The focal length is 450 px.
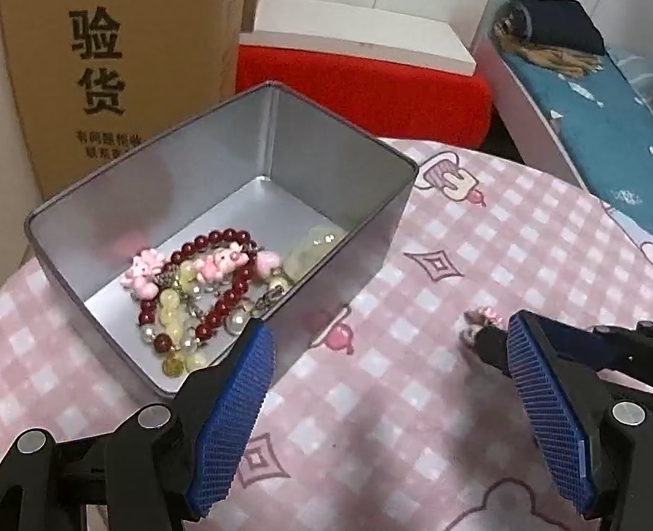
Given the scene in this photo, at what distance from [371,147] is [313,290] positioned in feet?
0.27

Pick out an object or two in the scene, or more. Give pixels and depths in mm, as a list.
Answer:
- round pink checked table [395,498]: 169 mm
- silver metal tin [337,141]: 216 mm
- tall cardboard box [118,24]: 631 mm

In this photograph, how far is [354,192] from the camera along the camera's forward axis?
0.758ft

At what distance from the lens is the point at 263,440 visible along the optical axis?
17.8 cm

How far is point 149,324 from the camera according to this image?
0.638 feet

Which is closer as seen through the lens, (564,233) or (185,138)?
(185,138)

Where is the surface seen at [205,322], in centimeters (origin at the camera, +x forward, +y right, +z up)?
(19.4, -5.4, -2.6)

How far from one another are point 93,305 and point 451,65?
1203 mm

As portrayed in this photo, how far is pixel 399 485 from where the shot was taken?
17.3cm

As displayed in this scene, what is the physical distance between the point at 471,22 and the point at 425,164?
1.35 m

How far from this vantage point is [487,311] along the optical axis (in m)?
0.23

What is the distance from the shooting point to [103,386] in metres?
0.18

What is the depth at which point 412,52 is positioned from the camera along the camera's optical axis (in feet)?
3.69

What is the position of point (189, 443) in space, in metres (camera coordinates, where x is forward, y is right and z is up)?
(0.078, -0.026, -0.033)

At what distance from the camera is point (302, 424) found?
185 millimetres

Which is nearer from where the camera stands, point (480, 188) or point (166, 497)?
point (166, 497)

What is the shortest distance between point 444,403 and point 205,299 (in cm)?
12.3

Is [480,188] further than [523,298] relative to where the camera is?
Yes
